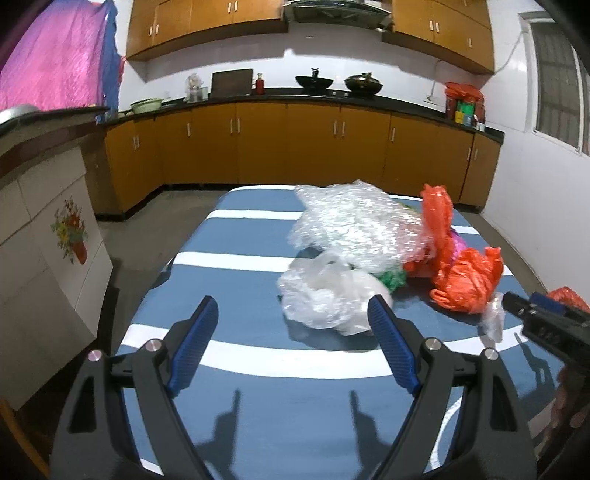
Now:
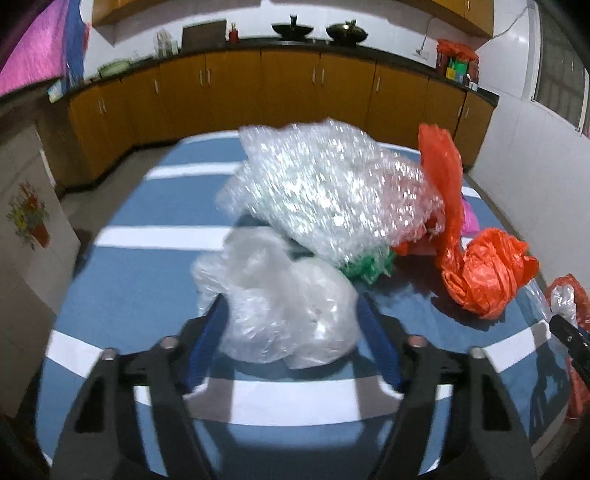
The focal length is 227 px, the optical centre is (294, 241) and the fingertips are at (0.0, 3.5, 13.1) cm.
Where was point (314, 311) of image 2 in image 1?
[362, 297]
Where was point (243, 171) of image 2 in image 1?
[306, 218]
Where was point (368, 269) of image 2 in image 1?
[389, 281]
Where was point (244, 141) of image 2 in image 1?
[302, 197]
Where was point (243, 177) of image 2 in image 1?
[306, 222]
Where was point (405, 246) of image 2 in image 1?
[410, 265]
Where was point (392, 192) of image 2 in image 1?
[403, 232]
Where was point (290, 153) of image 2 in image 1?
[337, 207]
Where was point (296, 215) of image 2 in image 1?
[344, 247]
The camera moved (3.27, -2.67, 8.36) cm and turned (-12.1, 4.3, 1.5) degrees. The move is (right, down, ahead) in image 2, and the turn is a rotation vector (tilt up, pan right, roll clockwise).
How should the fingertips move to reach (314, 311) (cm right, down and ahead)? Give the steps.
Match in image 1: (362, 297)
Lens distortion: small
Corrected for the turn = (362, 297) rotated by (12.1, -4.3, -1.5) degrees = (343, 246)
Parallax in y = 246 - 311 = -65 px
Pixels from centre = 246 - 241 = 5 px
Depth = (focal length · move down - pixels from centre · move ahead) / parallax = (227 · (-2.67) - 5 · 8.36) / (-65) = (-606.09 - 41.8) / (-65) = -647.89 / (-65) = 10.0 cm
Right of the camera = (x - centre x) · depth / focal length = (314 - 294) · 10.0 / 227 = 0.9 cm
Down from the camera = (y - centre y) · depth / focal length = (311 - 241) · 10.0 / 227 = 3.1 cm
Offset = (right, down, depth) - fingertips = (0.9, 3.1, 10.0) - (0.0, 3.5, 13.1) = (0.9, -0.4, -3.1) cm
Between the fingers? maybe
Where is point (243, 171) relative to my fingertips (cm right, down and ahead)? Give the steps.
Match in image 1: (306, 218)
Lens distortion: small
Corrected for the turn = (306, 218) rotated by (12.1, -4.3, -1.5) degrees = (288, 168)
Parallax in x = 288 - 243 = 45 px
Pixels from centre = 288 - 294 = -6 px
Depth = (focal length · move right - pixels from centre · move ahead) / parallax = (227 · 3.27 - (-6) · 8.36) / 45 = (742.29 - (-50.16)) / 45 = 792.45 / 45 = 17.6 cm
Right of the camera ≈ -4.2 cm
Down from the camera ≈ -5.7 cm
Offset = (right, down, depth) - fingertips = (-4.2, -5.7, 17.6) - (0.0, 3.5, 13.1) = (-4.2, -9.2, 4.5) cm
Between the fingers? no
